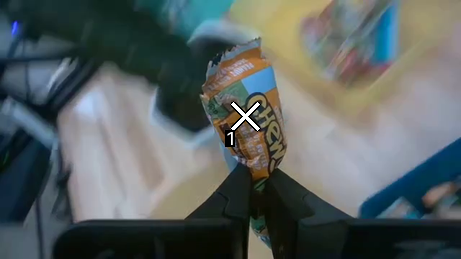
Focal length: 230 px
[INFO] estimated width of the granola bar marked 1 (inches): 1.0
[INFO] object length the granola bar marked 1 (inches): 1.9
